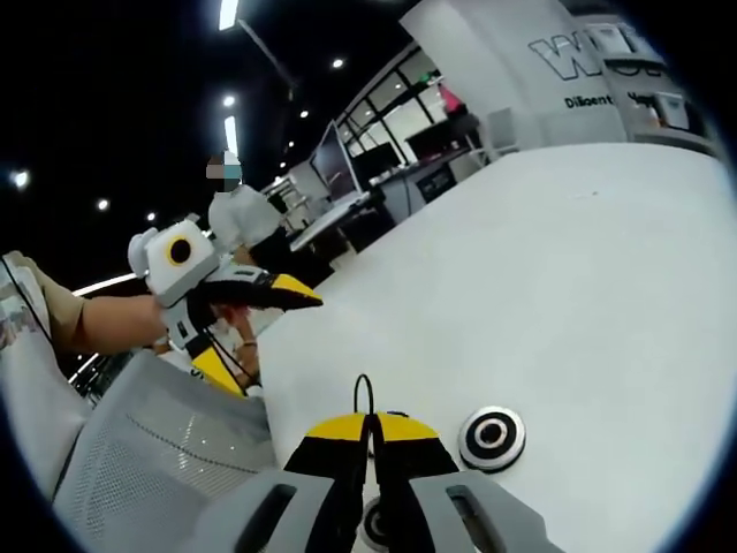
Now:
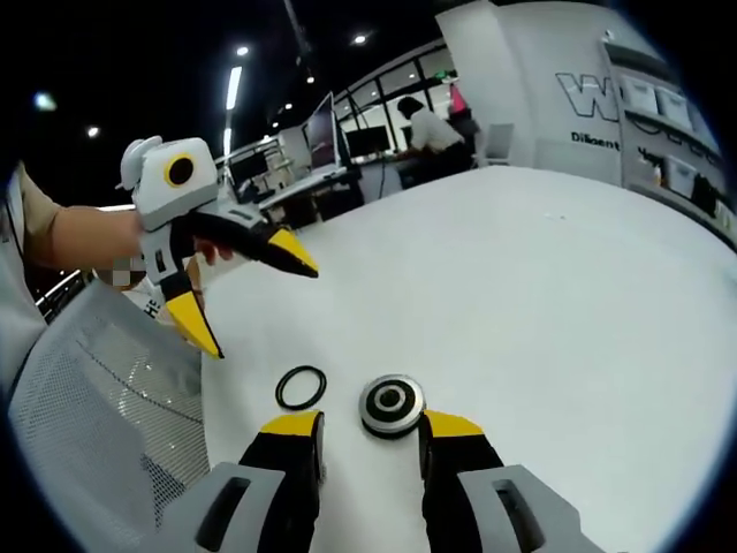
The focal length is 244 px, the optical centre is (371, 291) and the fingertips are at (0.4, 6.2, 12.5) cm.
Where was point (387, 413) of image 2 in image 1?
[491, 449]
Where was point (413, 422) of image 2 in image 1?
[517, 452]
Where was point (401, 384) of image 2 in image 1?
[499, 415]
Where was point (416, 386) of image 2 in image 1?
[514, 414]
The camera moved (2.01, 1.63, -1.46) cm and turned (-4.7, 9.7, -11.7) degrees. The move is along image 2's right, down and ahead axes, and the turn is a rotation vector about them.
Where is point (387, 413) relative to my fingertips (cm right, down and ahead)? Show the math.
Same point in image 1: (491, 449)
Lens distortion: too large to triangulate
Depth ≈ 13.4 cm
Right of the camera ≈ 0.9 cm
Down from the camera ≈ 7.3 cm
From the fingertips = (right, down, depth) - fingertips = (0.9, 7.3, 13.4) - (0.4, 6.2, 12.5) = (0.5, 1.1, 0.9) cm
If I closed now, would that point be between the fingertips? maybe
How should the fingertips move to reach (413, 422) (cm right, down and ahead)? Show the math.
Same point in image 1: (517, 452)
Lens distortion: too large to triangulate
Depth ≈ 13.0 cm
Right of the camera ≈ 2.5 cm
Down from the camera ≈ 7.8 cm
From the fingertips = (right, down, depth) - fingertips = (2.5, 7.8, 13.0) - (0.4, 6.2, 12.5) = (2.1, 1.6, 0.5) cm
If I closed now, would that point be between the fingertips? maybe
